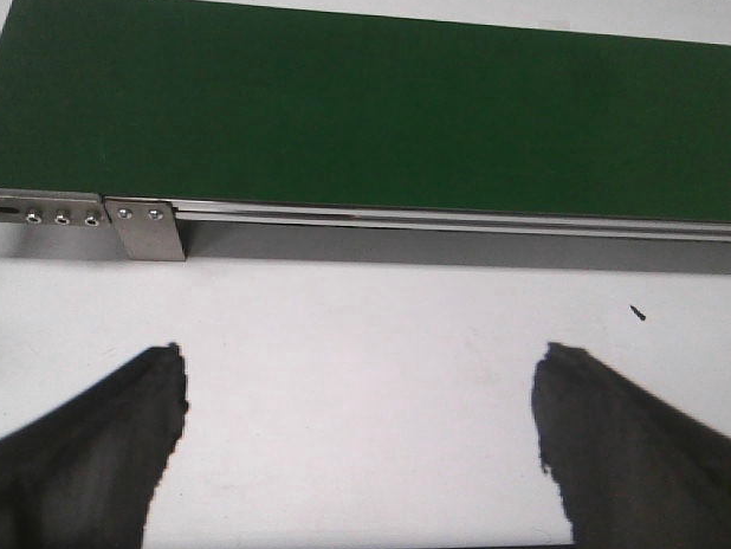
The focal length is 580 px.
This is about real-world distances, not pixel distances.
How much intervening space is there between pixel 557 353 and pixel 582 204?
0.251 metres

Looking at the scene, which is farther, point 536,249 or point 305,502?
point 536,249

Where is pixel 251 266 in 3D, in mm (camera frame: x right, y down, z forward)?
(-73, -5, 369)

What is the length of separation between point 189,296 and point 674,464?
316 mm

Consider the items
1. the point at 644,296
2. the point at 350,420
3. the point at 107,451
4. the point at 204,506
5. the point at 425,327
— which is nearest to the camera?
the point at 107,451

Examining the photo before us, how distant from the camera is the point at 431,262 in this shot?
0.389 m

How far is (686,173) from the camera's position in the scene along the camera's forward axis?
35.6 centimetres

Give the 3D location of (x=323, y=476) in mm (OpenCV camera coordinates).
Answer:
(-23, 110, 324)

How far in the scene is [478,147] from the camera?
0.345m

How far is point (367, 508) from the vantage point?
32.0 centimetres

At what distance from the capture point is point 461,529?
12.68 inches

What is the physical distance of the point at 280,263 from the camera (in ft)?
1.222

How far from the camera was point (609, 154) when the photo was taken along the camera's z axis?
1.166 feet

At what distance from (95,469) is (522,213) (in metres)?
0.287

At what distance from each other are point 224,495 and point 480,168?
0.230m

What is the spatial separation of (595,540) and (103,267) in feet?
1.083

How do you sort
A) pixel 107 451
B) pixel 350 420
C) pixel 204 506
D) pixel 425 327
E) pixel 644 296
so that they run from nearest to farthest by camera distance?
pixel 107 451 → pixel 204 506 → pixel 350 420 → pixel 425 327 → pixel 644 296

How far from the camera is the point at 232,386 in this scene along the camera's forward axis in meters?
0.337

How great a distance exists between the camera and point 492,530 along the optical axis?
1.064 feet

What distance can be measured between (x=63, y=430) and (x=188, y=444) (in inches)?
10.25

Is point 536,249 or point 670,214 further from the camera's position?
point 536,249

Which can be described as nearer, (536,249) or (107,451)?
(107,451)

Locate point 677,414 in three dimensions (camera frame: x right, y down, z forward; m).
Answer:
(0.044, 0.020, 0.083)
